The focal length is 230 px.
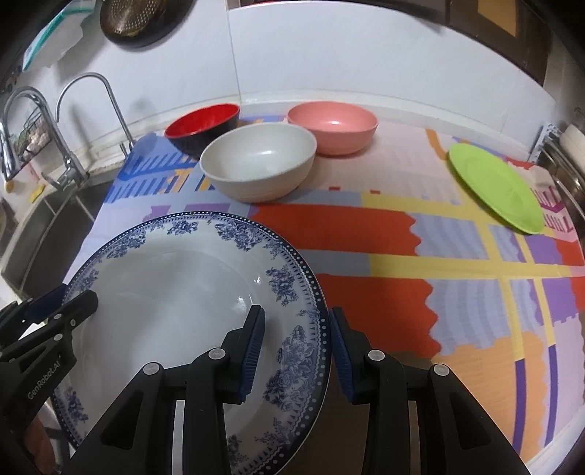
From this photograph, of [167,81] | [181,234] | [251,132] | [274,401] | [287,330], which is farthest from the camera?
[167,81]

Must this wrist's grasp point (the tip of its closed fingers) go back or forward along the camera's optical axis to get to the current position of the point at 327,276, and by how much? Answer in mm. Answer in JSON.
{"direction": "forward", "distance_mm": 62}

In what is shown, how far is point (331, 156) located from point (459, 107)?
0.32 metres

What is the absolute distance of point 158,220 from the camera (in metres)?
0.18

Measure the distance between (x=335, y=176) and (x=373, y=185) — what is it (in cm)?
4.8

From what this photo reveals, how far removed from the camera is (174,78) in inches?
11.65

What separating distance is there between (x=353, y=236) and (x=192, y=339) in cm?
16.8

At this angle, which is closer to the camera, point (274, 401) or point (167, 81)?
point (274, 401)

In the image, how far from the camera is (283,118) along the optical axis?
35.8cm

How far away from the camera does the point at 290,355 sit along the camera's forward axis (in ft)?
0.35

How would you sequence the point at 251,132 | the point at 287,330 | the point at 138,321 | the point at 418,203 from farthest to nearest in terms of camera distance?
the point at 251,132 → the point at 418,203 → the point at 138,321 → the point at 287,330

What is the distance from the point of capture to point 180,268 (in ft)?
0.53

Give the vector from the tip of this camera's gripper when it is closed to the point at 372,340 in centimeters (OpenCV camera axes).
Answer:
(5.7, 3.2, 2.8)

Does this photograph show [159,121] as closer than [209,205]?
No

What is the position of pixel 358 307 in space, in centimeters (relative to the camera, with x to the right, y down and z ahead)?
(5.0, 4.5, 17.3)

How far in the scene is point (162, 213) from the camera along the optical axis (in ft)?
0.82

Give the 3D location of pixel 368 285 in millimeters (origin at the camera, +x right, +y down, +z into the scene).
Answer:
(61, 29, 184)

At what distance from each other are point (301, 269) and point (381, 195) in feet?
0.54

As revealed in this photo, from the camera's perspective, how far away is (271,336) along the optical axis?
120mm

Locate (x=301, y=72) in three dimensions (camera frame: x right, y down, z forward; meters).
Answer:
(0.010, -0.315, 0.306)

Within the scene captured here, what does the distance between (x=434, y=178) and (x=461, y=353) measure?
237 mm

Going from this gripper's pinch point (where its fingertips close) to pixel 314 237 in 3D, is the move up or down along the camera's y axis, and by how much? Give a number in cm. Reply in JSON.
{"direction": "up", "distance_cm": 5.0}

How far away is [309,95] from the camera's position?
342mm

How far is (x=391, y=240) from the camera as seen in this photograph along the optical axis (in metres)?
0.21

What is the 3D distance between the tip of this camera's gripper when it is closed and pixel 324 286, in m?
0.06

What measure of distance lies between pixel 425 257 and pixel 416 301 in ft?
0.17
